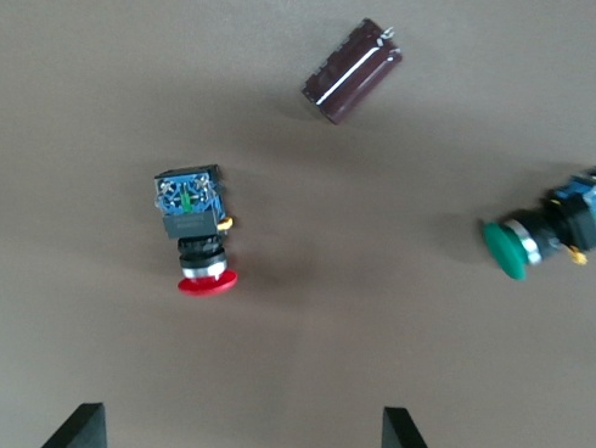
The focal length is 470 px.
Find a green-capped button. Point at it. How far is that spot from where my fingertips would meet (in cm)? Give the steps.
Where the fingertips would meet: pixel (248, 416), depth ≈ 16.4 cm
Green-capped button: pixel (562, 230), depth ≈ 27.1 cm
Ahead = object depth − fingertip depth = 27.1 − 16.4 = 10.7 cm
Right of the fingertips ≈ 17.5 cm
Down from the fingertips ≈ -6.8 cm
Straight-line distance = √(ahead² + right² + down²) = √(10.7² + 17.5² + (-6.8)²) = 21.6 cm
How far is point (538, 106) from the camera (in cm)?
26.9
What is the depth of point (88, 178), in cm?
31.0
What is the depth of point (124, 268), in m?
0.331
